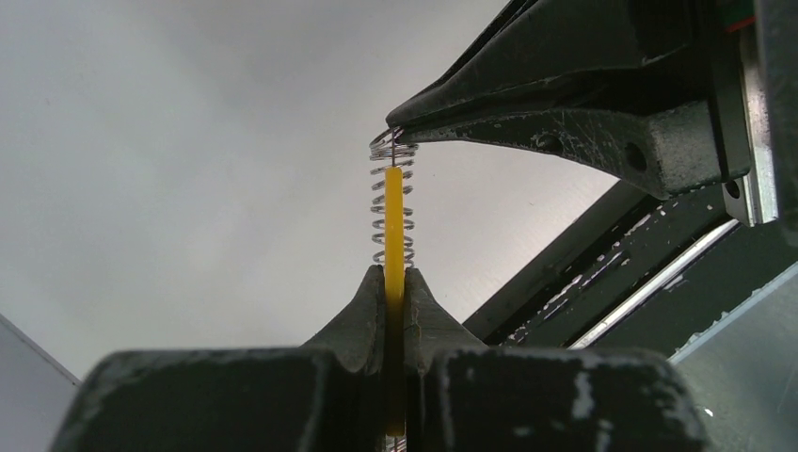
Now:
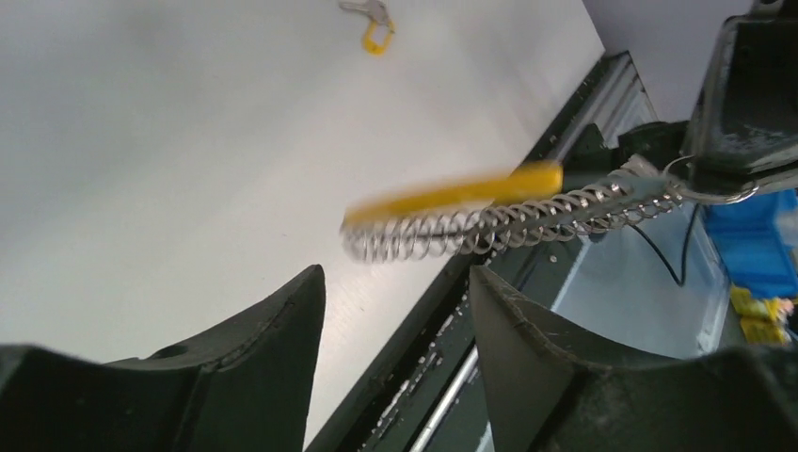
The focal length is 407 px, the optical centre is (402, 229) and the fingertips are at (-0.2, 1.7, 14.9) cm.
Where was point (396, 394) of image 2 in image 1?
[567, 285]
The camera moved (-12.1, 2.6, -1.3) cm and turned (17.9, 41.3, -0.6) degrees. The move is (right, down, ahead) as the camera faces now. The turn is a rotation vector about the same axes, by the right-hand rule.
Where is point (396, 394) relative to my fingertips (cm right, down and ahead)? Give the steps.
Match in image 1: (567, 285)
Lens distortion: small
Corrected for the turn = (567, 285) rotated by (-17.9, -41.3, 0.6) degrees = (257, 429)
Parallax in x = 257 - 396 = -139 px
Pixels from centre = 257 - 402 = -145 px
Depth = (focal length * move right - pixels from centre * move ahead) / parallax = (407 * (-12.1) - (-145) * (-1.3)) / (-139) = (-4924.7 - 188.5) / (-139) = -5113.2 / (-139) = 36.8 cm
Right of the camera = (x - centre x) * depth / focal length = (396 - 402) * 36.8 / 407 = -0.5 cm
Down from the camera = (y - centre y) * depth / focal length = (394 - 229) * 36.8 / 407 = 14.9 cm
From the fingertips = (right, down, depth) - fingertips = (-0.5, 14.9, 36.8) - (-0.2, 1.7, 14.9) = (-0.3, 13.2, 21.9) cm
Is that point where the fingertips would close? no
